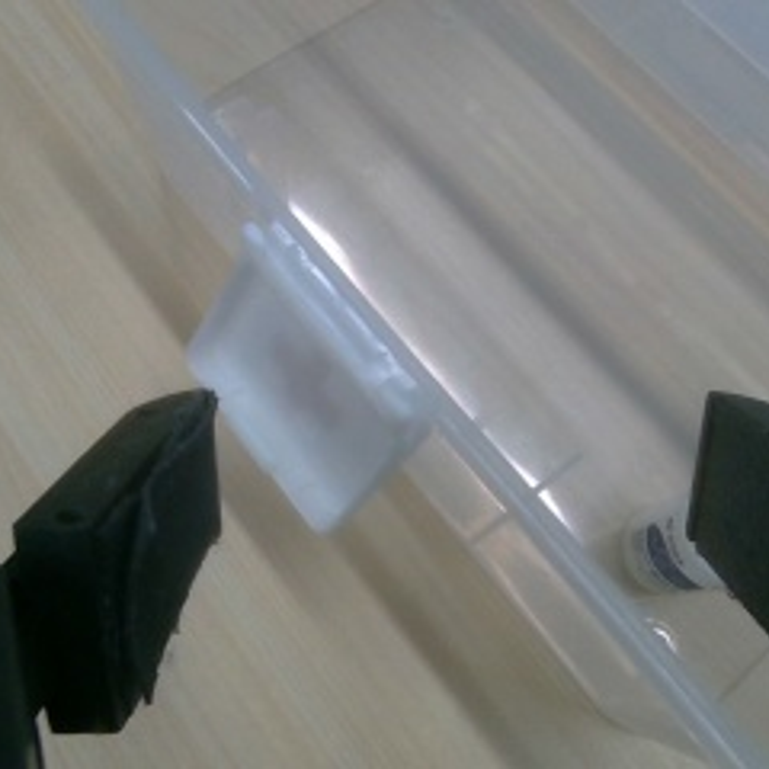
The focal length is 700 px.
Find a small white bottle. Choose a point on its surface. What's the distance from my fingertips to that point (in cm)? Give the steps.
Where the fingertips would meet: at (444, 438), depth ~ 11.2 cm
Small white bottle: at (668, 568), depth ~ 21.1 cm
Forward = object depth - fingertip depth = 21.1 - 11.2 = 9.9 cm
Right of the fingertips ~ 7.6 cm
Down from the fingertips ~ 4.7 cm
Straight-line distance = sqrt(forward**2 + right**2 + down**2) = sqrt(9.9**2 + 7.6**2 + 4.7**2) = 13.3 cm
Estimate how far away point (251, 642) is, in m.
0.228
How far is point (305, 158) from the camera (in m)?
0.288
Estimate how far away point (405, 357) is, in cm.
15.7
